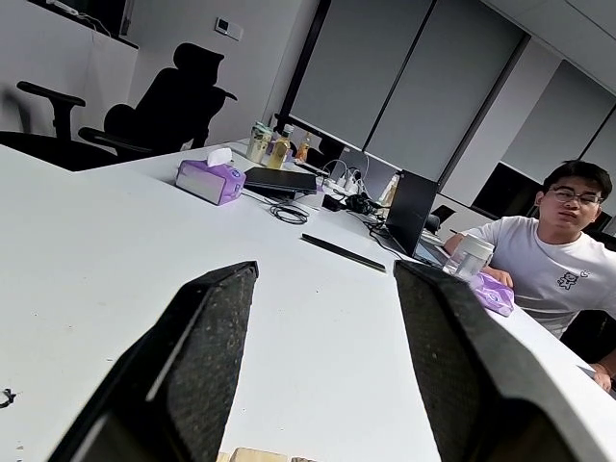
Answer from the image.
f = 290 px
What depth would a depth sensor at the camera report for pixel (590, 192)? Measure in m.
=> 0.937 meters
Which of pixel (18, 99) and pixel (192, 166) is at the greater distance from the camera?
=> Pixel (18, 99)
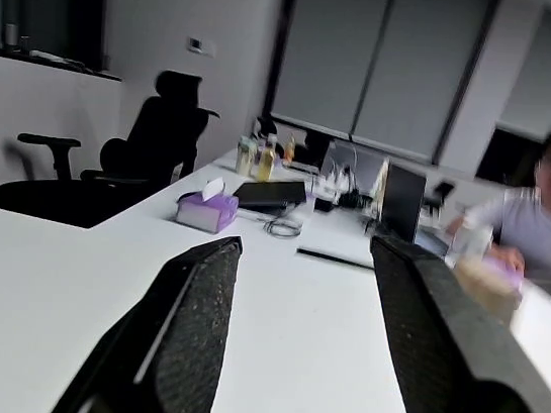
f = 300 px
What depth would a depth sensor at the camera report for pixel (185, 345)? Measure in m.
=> 0.062 meters
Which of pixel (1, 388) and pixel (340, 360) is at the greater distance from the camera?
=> Pixel (340, 360)
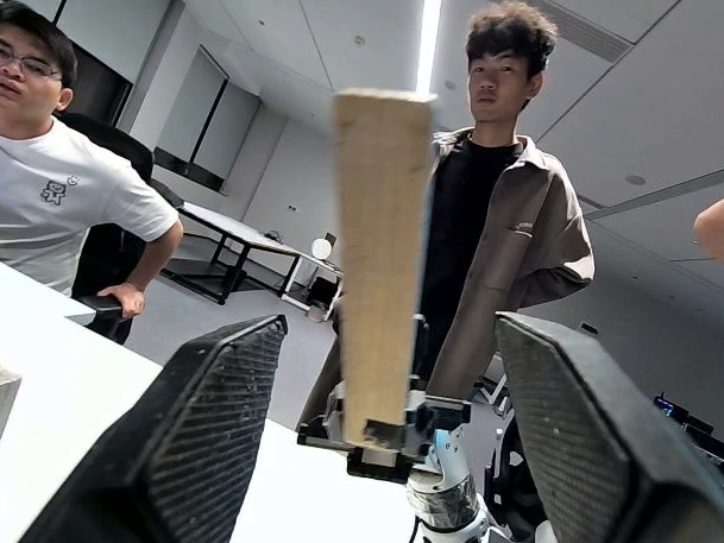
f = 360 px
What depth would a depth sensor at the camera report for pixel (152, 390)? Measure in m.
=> 0.064 meters
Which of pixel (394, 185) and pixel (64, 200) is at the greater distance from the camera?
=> Pixel (64, 200)
